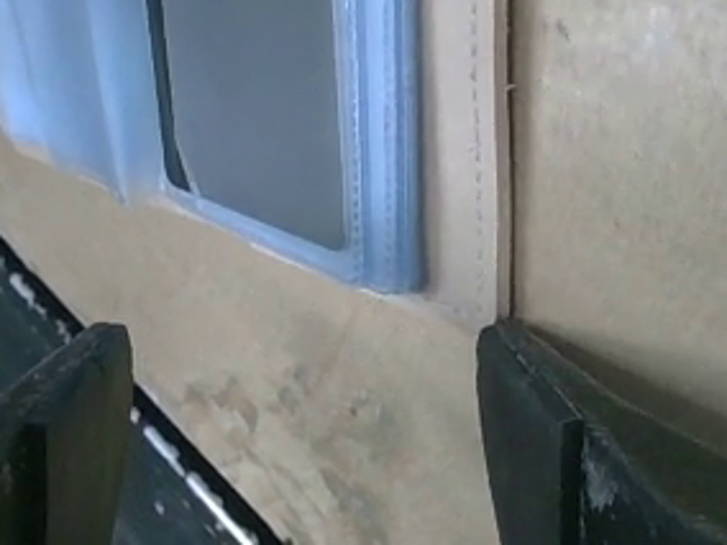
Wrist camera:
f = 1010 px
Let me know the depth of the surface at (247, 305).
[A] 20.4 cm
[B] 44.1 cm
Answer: [A]
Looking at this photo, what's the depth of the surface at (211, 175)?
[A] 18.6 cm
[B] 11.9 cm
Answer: [A]
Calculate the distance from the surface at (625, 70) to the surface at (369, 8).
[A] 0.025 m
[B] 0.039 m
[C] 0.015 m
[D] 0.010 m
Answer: [B]
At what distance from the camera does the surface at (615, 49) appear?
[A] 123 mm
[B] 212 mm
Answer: [A]
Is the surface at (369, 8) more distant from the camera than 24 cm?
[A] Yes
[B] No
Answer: [B]
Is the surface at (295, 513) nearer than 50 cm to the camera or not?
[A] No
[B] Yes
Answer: [B]
